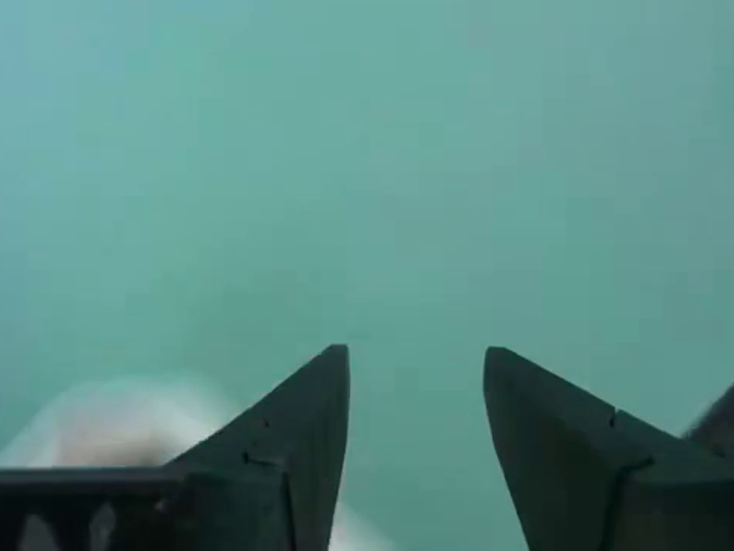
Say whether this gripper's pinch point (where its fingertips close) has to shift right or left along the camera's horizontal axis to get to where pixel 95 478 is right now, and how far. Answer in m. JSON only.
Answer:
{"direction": "left", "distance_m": 0.031}

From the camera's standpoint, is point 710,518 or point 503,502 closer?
point 710,518

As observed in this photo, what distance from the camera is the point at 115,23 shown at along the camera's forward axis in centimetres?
23.2

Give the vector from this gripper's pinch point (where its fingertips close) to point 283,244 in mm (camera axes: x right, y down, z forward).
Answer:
(-53, -36, 137)

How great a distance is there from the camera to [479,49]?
26.0 cm

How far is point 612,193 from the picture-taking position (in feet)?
0.891

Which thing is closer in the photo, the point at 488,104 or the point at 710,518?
the point at 710,518

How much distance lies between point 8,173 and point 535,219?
257 millimetres

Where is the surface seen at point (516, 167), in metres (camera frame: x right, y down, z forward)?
(0.080, -0.058, 0.263)

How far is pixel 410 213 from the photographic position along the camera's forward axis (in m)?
0.255

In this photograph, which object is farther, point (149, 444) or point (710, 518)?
point (149, 444)

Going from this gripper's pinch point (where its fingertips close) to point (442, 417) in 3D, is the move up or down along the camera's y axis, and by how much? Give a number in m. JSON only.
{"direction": "down", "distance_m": 0.054}

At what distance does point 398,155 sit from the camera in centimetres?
25.4

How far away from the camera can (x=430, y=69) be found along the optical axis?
256 mm

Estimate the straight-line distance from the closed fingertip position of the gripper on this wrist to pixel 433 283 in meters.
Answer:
0.151

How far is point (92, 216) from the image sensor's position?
0.758 ft

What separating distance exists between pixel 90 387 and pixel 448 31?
0.820 feet

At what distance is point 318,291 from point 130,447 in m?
0.116

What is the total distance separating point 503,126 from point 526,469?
21.6 cm

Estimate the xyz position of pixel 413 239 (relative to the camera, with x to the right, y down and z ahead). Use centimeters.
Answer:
(2.4, -1.8, 25.5)

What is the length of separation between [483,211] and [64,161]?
204mm

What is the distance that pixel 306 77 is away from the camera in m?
0.247

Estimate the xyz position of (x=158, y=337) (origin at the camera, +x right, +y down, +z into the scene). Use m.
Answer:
(-0.099, 0.030, 0.236)

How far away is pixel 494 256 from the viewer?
26.2 centimetres

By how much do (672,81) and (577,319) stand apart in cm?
14.6
